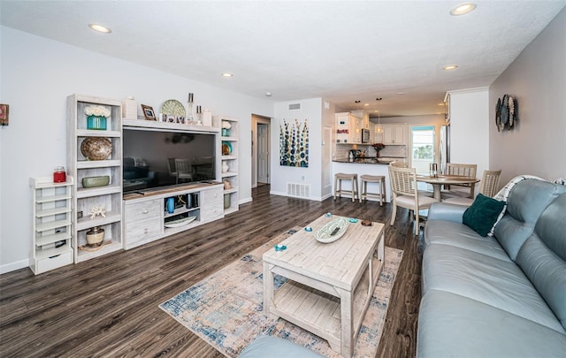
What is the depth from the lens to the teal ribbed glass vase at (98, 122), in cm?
297.9
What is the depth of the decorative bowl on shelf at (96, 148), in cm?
302.5
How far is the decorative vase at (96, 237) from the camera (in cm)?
295.7
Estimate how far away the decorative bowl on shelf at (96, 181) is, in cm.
302.0
